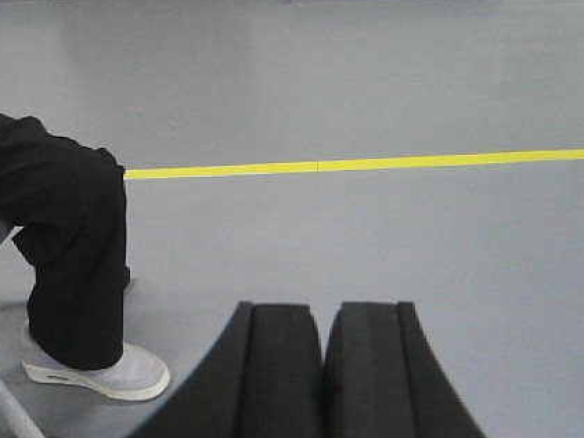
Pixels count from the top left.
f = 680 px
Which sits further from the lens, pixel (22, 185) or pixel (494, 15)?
pixel (494, 15)

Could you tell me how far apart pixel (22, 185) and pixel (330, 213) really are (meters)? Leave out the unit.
0.87

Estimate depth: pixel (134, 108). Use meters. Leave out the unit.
2.28

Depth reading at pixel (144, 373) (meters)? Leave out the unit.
1.27

